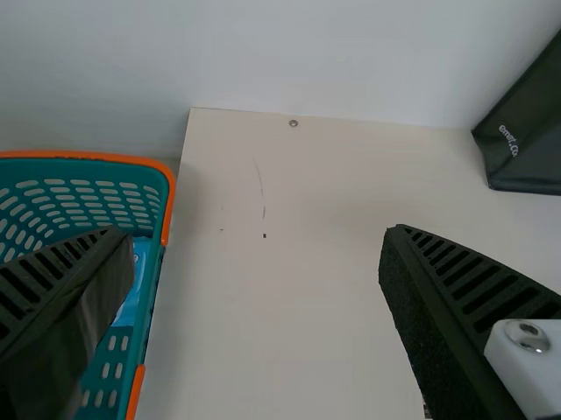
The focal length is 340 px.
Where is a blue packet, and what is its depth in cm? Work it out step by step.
Position in the image: (125, 317)
Edges: (122, 325), (144, 238)
Apparent size = √((144 - 122)² + (325 - 238)²) = 90 px
Real size ≈ 13.4 cm
Distance = focal length × real size / apparent size = 340 × 13.4 / 90 = 50.6 cm
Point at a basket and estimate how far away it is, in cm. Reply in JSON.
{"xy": [59, 196], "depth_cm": 50.2}
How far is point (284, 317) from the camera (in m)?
0.41
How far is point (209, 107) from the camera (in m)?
0.56
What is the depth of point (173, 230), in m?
0.45
